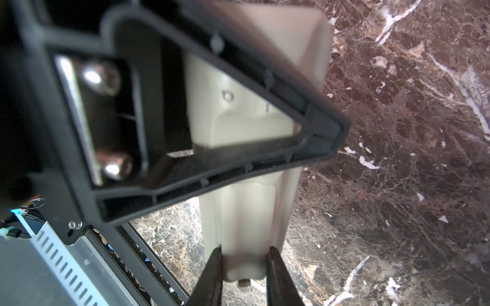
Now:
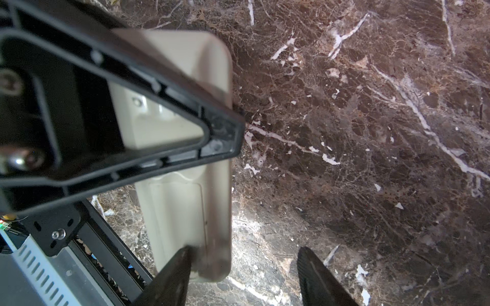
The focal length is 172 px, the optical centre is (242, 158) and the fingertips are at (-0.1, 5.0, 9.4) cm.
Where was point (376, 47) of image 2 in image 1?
[436, 32]
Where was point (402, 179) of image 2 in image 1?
[451, 190]
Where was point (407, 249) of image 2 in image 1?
[448, 266]
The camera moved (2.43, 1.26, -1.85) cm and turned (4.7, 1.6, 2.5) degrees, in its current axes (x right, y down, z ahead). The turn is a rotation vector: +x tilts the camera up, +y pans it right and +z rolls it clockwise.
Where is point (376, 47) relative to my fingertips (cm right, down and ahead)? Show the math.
Same point in image 1: (436, 32)
Lens distortion: small
Corrected for the turn = (436, 32) rotated by (-4.7, -1.6, -2.5) degrees = (411, 48)
Parallax in x = 411 - 376 = 35 px
Pixels from centre = 411 - 242 = 169 px
Depth = (focal length * move right - pixels from centre * move ahead) / parallax = (172 * 2.43 - 169 * (-1.85)) / 35 = (417.96 - (-312.65)) / 35 = 730.61 / 35 = 20.9 cm
Right of the camera ~ 16.3 cm
Down from the camera ~ -12.6 cm
Offset = (right, down, depth) - fingertips = (16.3, -12.6, 20.9) - (-0.1, 5.0, 9.4) = (16.4, -17.6, 11.5) cm
If I closed now, would that point be between the fingertips? no
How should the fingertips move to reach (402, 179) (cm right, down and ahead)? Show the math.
Same point in image 1: (451, 190)
Lens distortion: small
Corrected for the turn = (451, 190) rotated by (-4.7, -1.6, -2.5) degrees = (444, 195)
Parallax in x = 444 - 402 = 42 px
Pixels from centre = 444 - 242 = 202 px
Depth = (focal length * move right - pixels from centre * move ahead) / parallax = (172 * 2.43 - 202 * (-1.85)) / 42 = (417.96 - (-373.7)) / 42 = 791.66 / 42 = 18.8 cm
Right of the camera ~ 17.5 cm
Down from the camera ~ 2.1 cm
Offset = (right, down, depth) - fingertips = (17.5, 2.1, 18.8) - (-0.1, 5.0, 9.4) = (17.6, -2.9, 9.4) cm
If I closed now, would that point be between the fingertips? no
